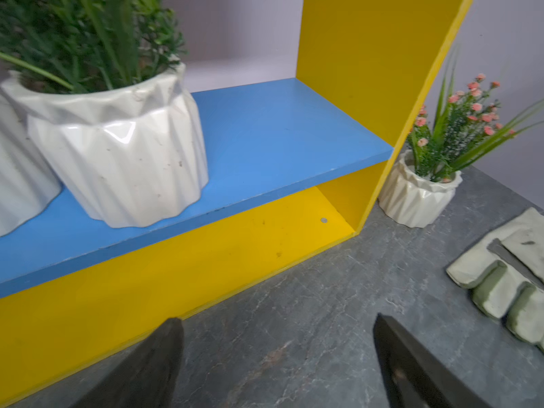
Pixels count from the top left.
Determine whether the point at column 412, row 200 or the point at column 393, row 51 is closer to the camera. The point at column 393, row 51.
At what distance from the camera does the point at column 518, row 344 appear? Approximately 10.0 inches.
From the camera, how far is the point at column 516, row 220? Approximately 14.4 inches.
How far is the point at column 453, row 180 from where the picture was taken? Approximately 12.1 inches.
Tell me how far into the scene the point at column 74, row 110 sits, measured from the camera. Approximately 4.1 inches.
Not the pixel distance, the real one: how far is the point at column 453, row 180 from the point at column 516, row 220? Approximately 6.8 inches.
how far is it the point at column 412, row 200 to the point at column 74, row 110 Approximately 14.3 inches.
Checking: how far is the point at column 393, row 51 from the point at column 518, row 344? Approximately 12.8 inches.
